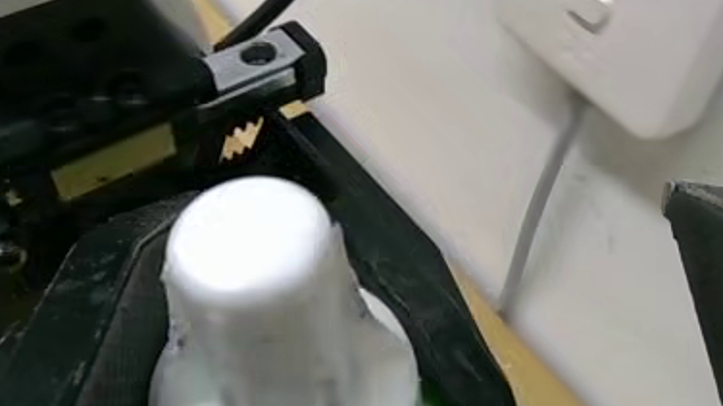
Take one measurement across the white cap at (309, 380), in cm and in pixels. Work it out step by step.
True size ≈ 2.6 cm
Endpoints: (150, 393), (415, 372)
Size in pixels = √((415 − 150)² + (393 − 372)²) = 266 px
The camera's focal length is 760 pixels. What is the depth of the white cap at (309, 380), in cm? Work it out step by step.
Distance = focal length × true size / size in pixels = 760 × 2.6 / 266 = 7.4 cm
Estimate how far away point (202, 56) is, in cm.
12.7
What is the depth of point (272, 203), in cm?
7.0
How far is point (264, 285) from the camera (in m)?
0.06
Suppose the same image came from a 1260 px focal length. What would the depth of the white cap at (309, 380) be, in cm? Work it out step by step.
Distance = focal length × true size / size in pixels = 1260 × 2.6 / 266 = 12.3 cm
